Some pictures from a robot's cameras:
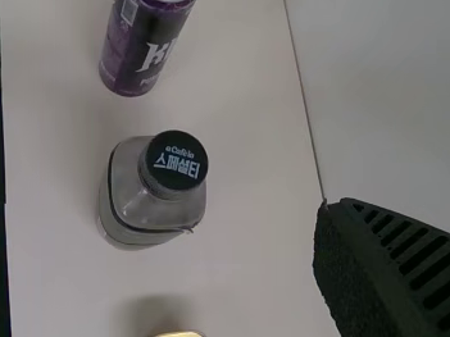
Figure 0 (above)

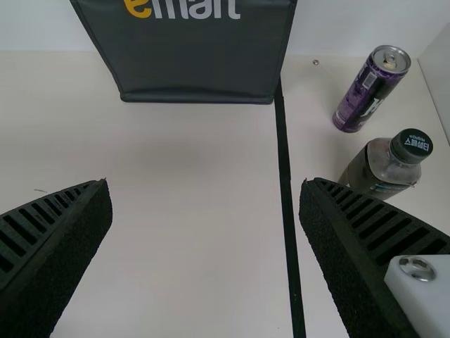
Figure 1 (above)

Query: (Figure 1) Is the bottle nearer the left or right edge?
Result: Right
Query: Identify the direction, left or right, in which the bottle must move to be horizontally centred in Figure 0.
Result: Right
